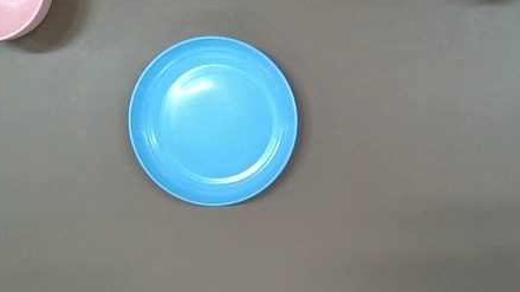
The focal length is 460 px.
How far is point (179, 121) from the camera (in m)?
0.55
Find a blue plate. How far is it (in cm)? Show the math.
Pixel: (213, 118)
Opposite edges: (128, 121), (298, 121)
Apparent size = 298 − 128 = 170 px
Actual size ≈ 20.1 cm
Distance from the camera = focal length × actual size / apparent size = 460 × 20.1 / 170 = 54.4 cm
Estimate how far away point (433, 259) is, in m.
0.57
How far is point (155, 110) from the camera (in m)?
0.55
